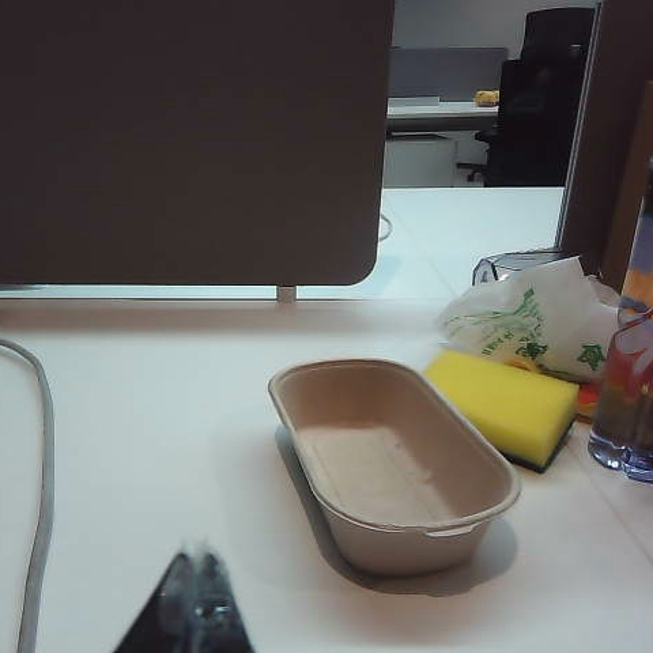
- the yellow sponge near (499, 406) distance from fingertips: 37.5 cm
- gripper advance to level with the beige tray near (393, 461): 24.9 cm
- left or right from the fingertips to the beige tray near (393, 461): right
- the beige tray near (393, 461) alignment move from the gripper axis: 10.1 cm to the right, 21.7 cm down
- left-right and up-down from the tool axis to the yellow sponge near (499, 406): 17.4 cm to the right, 18.8 cm down
